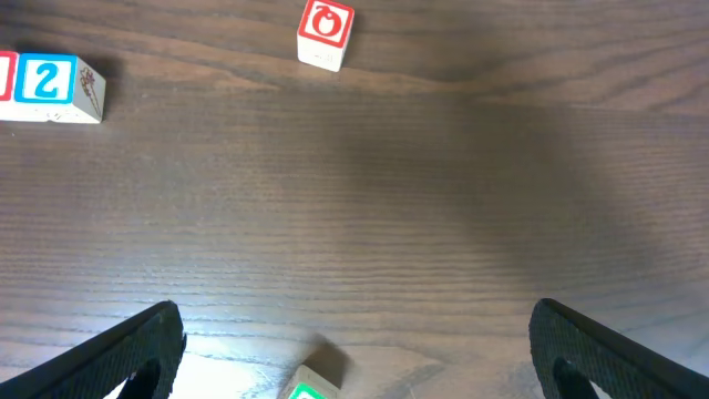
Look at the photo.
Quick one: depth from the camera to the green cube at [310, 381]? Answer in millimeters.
198 mm

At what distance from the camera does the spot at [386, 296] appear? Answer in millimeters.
231 mm

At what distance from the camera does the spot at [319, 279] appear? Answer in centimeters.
22.8 cm

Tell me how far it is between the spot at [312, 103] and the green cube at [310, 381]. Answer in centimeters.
17.2 cm

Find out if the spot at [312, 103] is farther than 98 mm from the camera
yes

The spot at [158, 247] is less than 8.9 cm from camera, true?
no

